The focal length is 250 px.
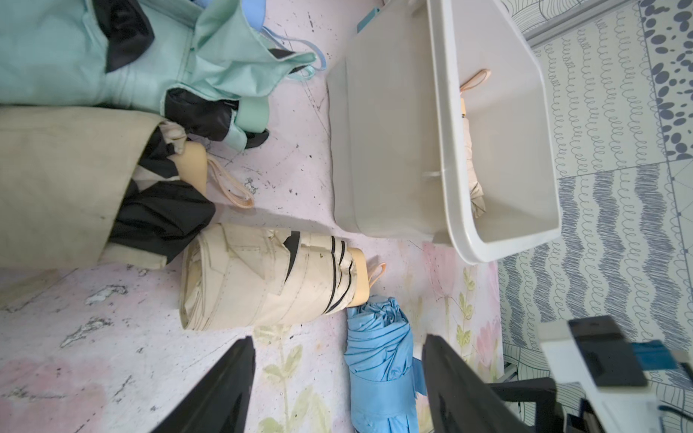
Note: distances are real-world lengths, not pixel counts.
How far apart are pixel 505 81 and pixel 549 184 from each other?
14.1 cm

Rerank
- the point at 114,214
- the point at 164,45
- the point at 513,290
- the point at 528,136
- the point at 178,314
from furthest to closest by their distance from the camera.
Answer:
the point at 513,290 > the point at 528,136 > the point at 178,314 > the point at 164,45 > the point at 114,214

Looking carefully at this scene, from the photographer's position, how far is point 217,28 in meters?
0.123

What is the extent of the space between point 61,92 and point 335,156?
0.192 meters

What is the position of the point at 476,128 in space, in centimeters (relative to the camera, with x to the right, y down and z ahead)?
(21.0, -13.5, 41.2)

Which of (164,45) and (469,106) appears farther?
(469,106)

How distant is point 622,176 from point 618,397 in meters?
0.536

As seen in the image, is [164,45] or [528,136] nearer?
[164,45]

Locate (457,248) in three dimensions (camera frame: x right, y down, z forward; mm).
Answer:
(64, 17, 148)

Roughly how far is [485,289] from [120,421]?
55.7 centimetres

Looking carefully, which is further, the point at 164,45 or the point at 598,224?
the point at 598,224

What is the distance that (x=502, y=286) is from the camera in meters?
0.642

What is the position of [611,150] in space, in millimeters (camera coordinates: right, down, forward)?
(534, -126, 522)

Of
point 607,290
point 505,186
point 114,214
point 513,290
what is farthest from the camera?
point 513,290

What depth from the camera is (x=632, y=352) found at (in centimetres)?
15.8

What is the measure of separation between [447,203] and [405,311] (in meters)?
0.232

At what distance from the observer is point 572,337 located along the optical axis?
0.173 metres

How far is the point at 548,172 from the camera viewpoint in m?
0.340

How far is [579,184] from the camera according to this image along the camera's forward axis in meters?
0.553

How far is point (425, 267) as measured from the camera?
0.381 meters

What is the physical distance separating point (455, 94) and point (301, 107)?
155 mm

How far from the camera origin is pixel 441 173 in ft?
0.485

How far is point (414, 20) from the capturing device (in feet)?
0.550
